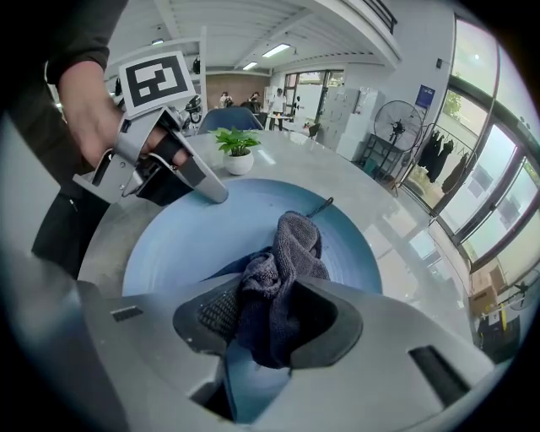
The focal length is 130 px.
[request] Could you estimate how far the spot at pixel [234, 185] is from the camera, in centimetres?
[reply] 17.8 cm
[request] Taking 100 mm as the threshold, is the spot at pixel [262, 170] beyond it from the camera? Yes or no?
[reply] Yes
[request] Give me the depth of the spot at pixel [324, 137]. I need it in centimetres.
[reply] 295.8 cm
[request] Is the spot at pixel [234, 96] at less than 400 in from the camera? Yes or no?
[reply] Yes
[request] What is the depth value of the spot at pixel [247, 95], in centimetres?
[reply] 395.9 cm
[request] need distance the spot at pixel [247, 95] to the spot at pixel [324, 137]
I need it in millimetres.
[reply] 3674 mm
